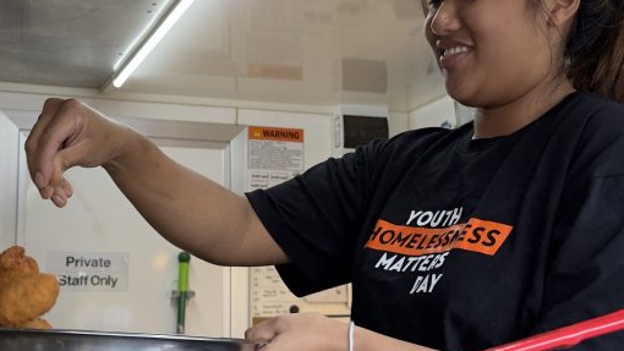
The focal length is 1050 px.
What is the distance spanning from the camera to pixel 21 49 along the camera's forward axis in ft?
12.7

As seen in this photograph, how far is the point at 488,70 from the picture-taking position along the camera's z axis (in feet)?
4.45

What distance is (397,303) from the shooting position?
130 cm

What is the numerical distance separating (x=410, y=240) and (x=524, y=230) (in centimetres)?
18

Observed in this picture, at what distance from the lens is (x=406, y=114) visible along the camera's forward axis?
4.91 m

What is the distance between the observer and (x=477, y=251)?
1229 mm

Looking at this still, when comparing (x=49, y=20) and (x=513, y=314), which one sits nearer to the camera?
(x=513, y=314)

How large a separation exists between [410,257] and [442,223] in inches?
2.4

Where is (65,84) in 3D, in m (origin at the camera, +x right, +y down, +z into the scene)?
(-1.05, -0.38, 4.45)

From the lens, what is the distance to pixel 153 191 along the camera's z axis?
1.43m

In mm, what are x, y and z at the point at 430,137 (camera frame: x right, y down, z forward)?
(174, -56, 1542)

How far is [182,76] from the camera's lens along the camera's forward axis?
4.24 metres

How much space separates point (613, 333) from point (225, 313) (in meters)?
3.55

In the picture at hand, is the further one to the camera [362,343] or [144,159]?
[144,159]

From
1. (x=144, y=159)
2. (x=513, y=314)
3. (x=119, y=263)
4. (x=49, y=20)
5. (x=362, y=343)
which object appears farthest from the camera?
(x=119, y=263)

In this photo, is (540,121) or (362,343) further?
(540,121)

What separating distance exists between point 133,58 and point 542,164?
2.92 m

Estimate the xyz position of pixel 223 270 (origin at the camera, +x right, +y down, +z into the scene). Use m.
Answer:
(-0.39, 0.42, 4.56)

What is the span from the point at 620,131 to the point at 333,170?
508mm

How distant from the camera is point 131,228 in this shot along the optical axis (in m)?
4.41

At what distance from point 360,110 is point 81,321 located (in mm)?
1542

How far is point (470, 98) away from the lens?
1389 millimetres

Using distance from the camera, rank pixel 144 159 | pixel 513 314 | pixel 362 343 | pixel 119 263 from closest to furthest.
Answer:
pixel 362 343
pixel 513 314
pixel 144 159
pixel 119 263
